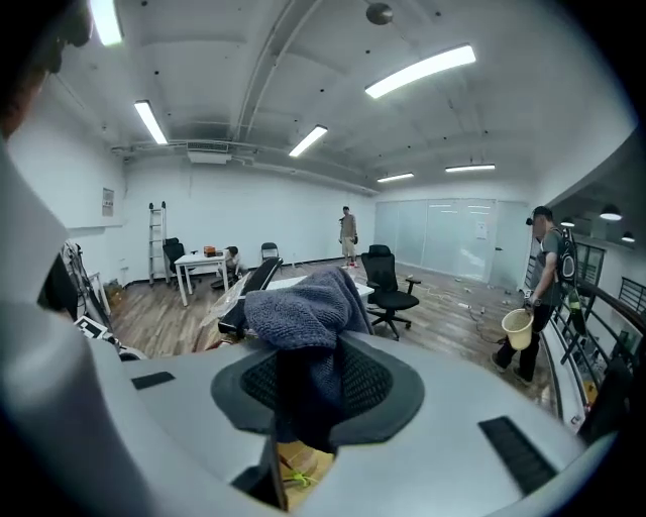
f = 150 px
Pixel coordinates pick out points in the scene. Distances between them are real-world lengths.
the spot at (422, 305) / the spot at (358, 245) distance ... 13.3 feet
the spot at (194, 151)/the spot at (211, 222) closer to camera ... the spot at (194, 151)
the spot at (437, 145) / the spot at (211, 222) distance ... 20.9 feet
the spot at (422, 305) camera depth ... 7.6 feet
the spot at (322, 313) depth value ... 0.3 feet
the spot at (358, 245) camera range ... 20.1 feet
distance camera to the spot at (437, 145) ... 9.9 feet
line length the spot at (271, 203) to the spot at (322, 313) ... 14.9 feet
